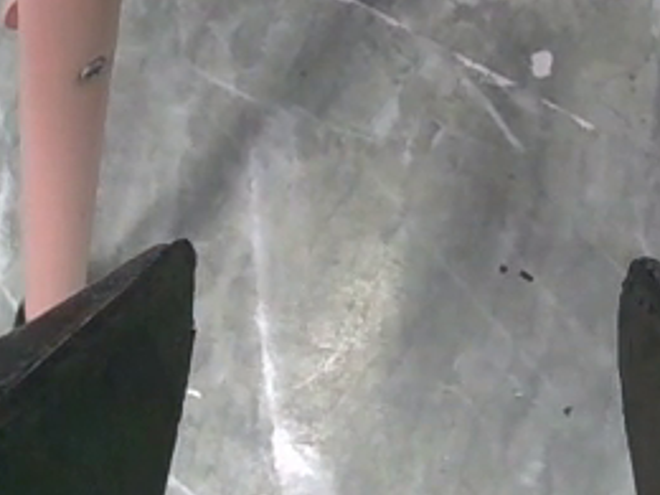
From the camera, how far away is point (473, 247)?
0.284 metres

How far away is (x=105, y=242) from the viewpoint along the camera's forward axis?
0.302m

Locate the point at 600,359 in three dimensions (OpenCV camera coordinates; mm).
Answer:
(70, 29, 279)

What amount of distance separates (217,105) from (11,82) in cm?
5.8

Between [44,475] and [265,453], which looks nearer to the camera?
[44,475]

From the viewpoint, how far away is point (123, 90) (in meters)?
0.299

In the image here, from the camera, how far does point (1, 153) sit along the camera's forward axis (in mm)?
306

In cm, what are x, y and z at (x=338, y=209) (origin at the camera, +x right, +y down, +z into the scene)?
(0.3, -1.0, 29.0)

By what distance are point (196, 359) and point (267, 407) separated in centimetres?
2.3

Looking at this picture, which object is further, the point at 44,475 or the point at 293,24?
the point at 293,24

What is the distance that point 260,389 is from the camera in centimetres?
29.6

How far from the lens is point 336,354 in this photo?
29.2cm

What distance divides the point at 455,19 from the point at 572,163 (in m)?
0.049

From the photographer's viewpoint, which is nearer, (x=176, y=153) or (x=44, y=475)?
(x=44, y=475)

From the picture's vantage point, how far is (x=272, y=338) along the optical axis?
295 millimetres

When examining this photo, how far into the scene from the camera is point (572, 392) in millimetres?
281

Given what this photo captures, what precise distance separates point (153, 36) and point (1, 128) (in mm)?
49

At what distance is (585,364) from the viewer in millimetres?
280

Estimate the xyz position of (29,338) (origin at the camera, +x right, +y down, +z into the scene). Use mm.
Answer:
(-29, 9, 114)

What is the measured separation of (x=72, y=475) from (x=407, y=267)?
186 mm

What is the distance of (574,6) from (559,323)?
82 mm
